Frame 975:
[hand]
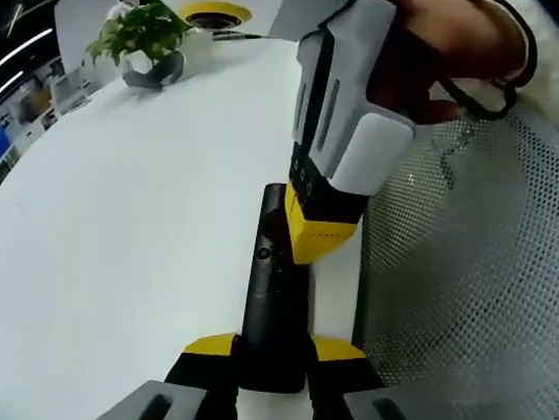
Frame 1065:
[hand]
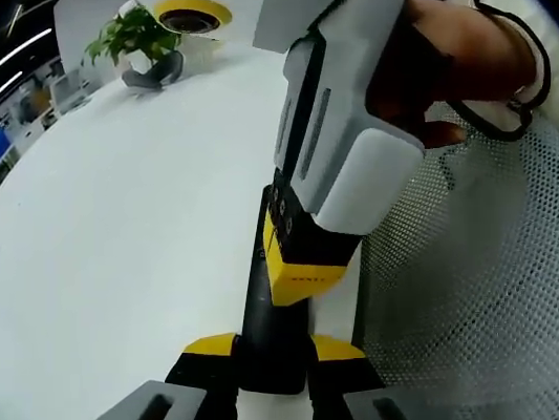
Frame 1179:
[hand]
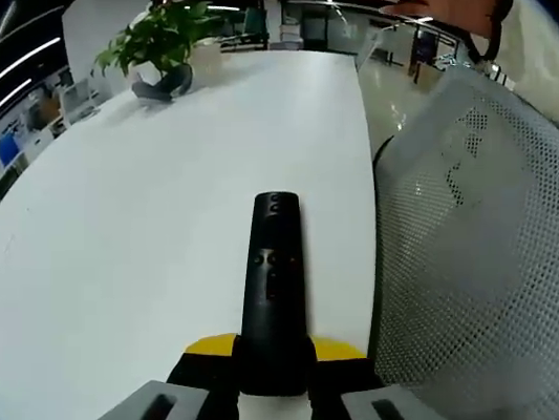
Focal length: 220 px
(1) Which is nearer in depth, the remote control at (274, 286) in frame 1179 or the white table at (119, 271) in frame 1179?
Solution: the remote control
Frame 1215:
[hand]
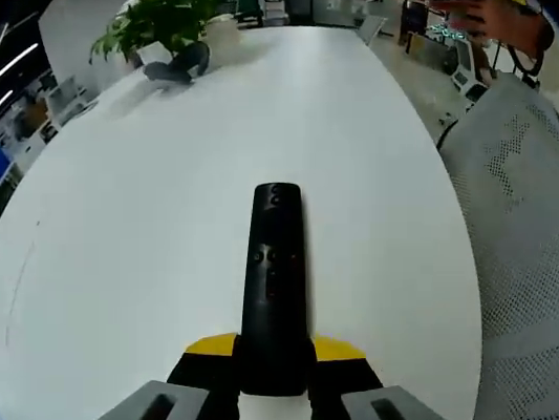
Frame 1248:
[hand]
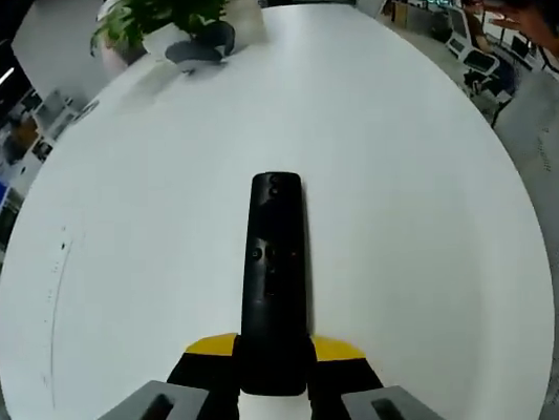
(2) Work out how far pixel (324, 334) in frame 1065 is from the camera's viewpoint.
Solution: 12.2 cm
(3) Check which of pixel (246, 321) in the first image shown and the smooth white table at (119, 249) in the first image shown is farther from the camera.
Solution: the smooth white table at (119, 249) in the first image shown
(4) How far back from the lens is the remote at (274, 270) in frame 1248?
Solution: 12.3 cm
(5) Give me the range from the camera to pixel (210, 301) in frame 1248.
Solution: 14.3 cm
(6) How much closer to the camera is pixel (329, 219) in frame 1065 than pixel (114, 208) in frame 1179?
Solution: 14.6 cm
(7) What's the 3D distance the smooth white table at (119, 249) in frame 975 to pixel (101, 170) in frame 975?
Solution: 16.1 cm
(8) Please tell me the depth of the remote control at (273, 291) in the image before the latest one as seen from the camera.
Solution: 11.6 cm
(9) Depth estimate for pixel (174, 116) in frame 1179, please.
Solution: 38.5 cm
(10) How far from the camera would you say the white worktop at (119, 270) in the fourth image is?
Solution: 15.7 cm
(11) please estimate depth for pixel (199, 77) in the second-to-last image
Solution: 43.2 cm
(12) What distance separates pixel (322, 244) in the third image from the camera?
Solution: 16.9 cm
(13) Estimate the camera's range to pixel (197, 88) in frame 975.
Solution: 40.7 cm
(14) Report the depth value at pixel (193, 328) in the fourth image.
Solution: 12.9 cm
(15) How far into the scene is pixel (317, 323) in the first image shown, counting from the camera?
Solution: 12.6 cm
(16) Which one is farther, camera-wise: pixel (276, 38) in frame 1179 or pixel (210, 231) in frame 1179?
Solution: pixel (276, 38) in frame 1179
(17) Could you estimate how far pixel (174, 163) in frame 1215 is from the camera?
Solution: 23.5 cm
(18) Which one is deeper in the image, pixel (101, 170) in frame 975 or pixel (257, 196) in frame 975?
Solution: pixel (101, 170) in frame 975
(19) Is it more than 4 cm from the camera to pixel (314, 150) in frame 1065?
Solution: yep
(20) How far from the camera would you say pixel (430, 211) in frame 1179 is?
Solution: 14.2 cm
